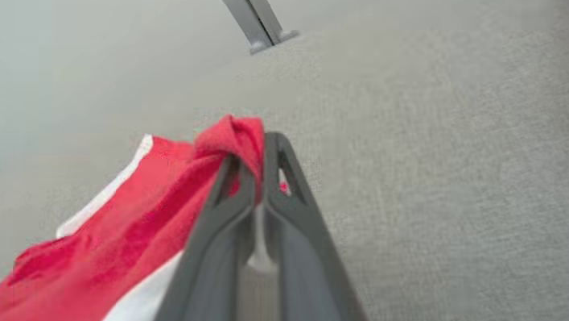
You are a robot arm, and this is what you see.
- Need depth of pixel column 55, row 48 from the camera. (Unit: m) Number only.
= 0.83
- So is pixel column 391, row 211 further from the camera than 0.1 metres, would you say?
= yes
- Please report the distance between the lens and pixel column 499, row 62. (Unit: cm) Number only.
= 31
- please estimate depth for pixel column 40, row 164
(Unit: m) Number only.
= 0.57
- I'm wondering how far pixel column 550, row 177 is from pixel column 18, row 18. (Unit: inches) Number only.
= 37
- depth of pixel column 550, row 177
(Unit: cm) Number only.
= 24
